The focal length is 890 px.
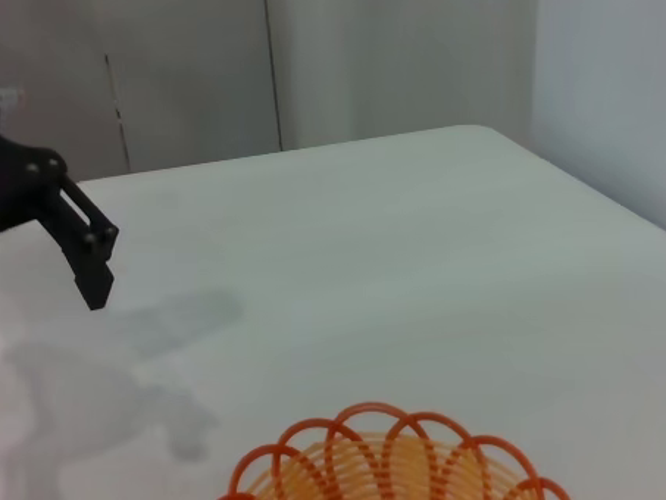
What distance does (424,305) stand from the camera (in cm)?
59.6

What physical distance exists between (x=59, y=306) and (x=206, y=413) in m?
0.17

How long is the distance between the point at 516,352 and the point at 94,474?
252 mm

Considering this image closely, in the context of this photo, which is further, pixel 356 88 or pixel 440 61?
pixel 356 88

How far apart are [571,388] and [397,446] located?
0.559 feet

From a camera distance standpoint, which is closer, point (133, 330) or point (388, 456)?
point (388, 456)

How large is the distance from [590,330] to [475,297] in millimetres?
81

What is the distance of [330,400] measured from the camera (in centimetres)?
50.1

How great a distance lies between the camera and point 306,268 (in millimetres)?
649

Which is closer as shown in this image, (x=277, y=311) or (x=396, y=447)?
(x=396, y=447)

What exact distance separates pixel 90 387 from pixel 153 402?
0.04 meters

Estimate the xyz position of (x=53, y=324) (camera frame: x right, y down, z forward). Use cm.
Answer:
(-17.8, 4.8, 58.7)

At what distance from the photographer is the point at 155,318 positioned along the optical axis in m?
0.59

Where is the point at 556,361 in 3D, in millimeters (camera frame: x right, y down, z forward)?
(135, 67, 531)

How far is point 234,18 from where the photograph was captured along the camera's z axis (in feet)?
7.07

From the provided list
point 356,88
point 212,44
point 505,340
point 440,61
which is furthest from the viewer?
point 212,44

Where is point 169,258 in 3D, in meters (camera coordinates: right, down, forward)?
(-0.120, 0.006, 0.669)

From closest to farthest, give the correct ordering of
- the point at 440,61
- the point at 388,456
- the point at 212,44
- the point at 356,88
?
the point at 388,456
the point at 440,61
the point at 356,88
the point at 212,44

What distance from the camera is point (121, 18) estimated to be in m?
2.06

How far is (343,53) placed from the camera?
5.507 feet

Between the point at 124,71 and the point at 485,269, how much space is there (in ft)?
5.37

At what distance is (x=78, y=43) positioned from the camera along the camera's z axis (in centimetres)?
205.3

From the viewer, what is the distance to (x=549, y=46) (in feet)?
2.84
